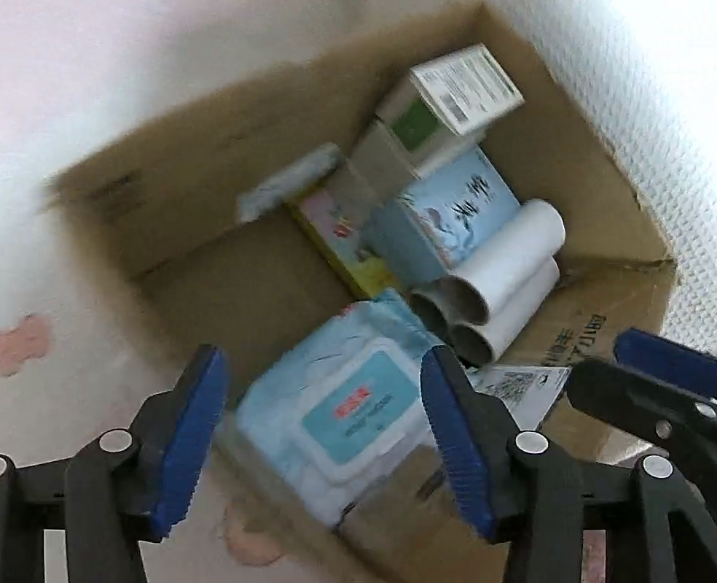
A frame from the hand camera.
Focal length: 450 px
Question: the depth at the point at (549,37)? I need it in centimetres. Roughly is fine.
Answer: 27

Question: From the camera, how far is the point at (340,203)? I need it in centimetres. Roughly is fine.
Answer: 36

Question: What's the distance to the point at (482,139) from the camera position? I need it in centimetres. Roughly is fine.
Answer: 33

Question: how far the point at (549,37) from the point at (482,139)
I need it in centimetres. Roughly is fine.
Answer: 10

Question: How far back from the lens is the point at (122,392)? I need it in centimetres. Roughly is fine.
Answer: 29

